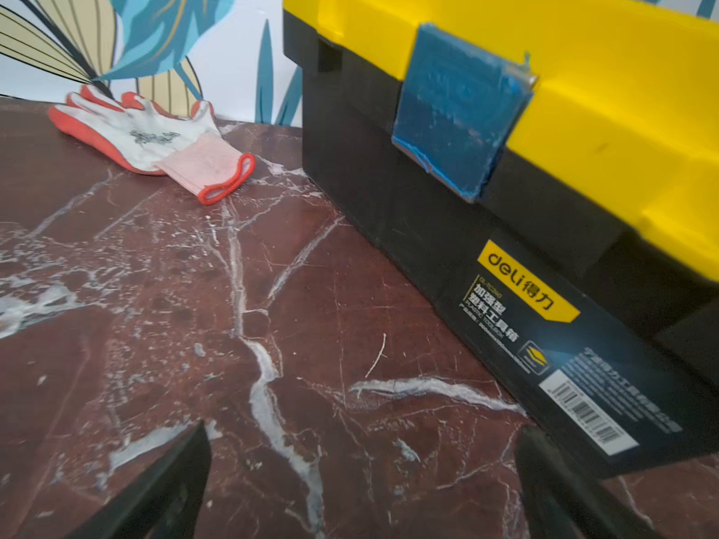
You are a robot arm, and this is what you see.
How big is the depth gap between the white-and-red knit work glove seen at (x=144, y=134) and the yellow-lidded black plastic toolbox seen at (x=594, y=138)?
The distance from the camera to the white-and-red knit work glove seen at (x=144, y=134) minus the distance to the yellow-lidded black plastic toolbox seen at (x=594, y=138) comes out to 19.6 centimetres.
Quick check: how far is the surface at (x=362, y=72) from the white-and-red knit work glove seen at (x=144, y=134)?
From the surface at (x=362, y=72) to the white-and-red knit work glove seen at (x=144, y=134) it is 24.5 centimetres.
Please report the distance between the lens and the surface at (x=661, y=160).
The depth at the surface at (x=661, y=160) is 9.6 centimetres.
